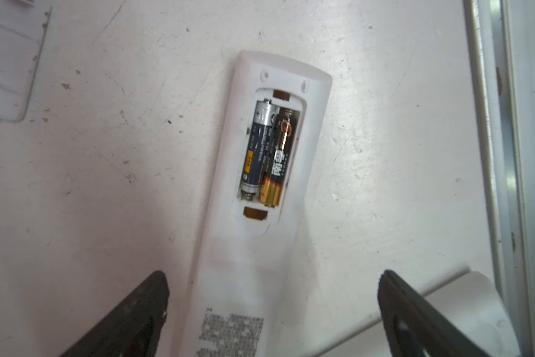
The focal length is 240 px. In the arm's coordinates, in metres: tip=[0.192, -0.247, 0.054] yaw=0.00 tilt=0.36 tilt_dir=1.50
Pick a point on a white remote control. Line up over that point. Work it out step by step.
White remote control: at (255, 236)
Going straight down, the gripper lands at: (270, 251)
Gap right in the image ≈ -0.007 m
Gap up in the image ≈ 0.007 m
Image right, in the arm's axes = (cos(yaw), sin(yaw)) = (cos(0.00), sin(0.00)) = (1.000, 0.000)
Image up, in the arm's axes = (-sin(yaw), cos(yaw)) = (0.000, 1.000)
Move = gap right × image right + gap up × image up = -0.007 × (1.000, 0.000) + 0.007 × (0.000, 1.000) = (-0.007, 0.007) m
Goal = tip + move = (0.192, -0.247) + (-0.007, 0.007) = (0.185, -0.240) m
Distance to move = √((-0.007)² + 0.007²) = 0.010 m
Lined up already (within 0.02 m)? 0.010 < 0.02, so yes
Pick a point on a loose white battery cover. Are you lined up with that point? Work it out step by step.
Loose white battery cover: at (9, 58)
Going straight down, the gripper lands at: (270, 251)
Gap right in the image ≈ -0.131 m
Gap up in the image ≈ 0.092 m
Image right, in the arm's axes = (cos(yaw), sin(yaw)) = (cos(0.00), sin(0.00)) = (1.000, 0.000)
Image up, in the arm's axes = (-sin(yaw), cos(yaw)) = (0.000, 1.000)
Move = gap right × image right + gap up × image up = -0.131 × (1.000, 0.000) + 0.092 × (0.000, 1.000) = (-0.131, 0.092) m
Goal = tip + move = (0.192, -0.247) + (-0.131, 0.092) = (0.061, -0.155) m
Distance to move = √((-0.131)² + 0.092²) = 0.160 m
Lined up (within 0.02 m)? 0.160 ≥ 0.02, so no
